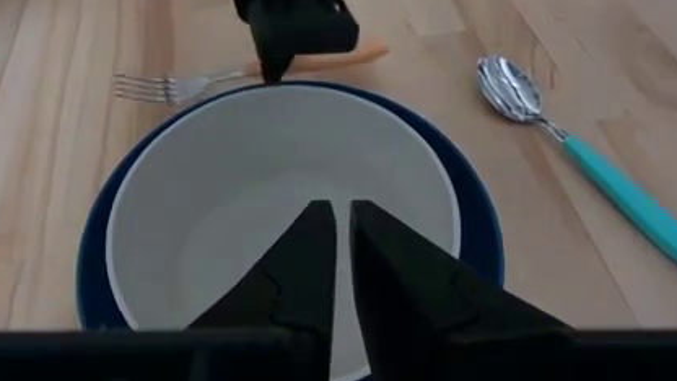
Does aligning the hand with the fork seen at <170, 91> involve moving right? No
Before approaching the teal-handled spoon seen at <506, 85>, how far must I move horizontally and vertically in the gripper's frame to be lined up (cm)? 13.1 centimetres right / 3.2 centimetres down
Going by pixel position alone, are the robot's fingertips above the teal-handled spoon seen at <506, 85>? No
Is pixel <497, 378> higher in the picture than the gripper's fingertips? No
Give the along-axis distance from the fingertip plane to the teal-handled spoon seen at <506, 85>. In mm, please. About 255 millimetres
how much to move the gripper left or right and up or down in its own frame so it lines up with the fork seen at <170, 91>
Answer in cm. 10.8 centimetres left / 4.5 centimetres down
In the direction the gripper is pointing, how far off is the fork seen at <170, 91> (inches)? About 11.3 inches
